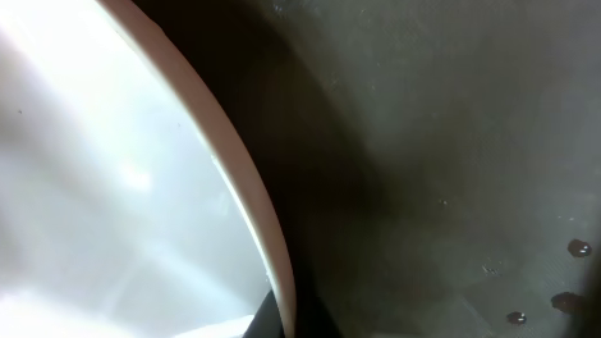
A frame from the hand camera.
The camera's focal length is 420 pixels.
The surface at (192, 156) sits 8.4 cm from the camera.
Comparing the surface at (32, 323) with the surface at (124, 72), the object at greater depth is the surface at (32, 323).
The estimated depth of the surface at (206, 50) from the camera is 7.9 cm.
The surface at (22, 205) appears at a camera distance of 11.8 cm.
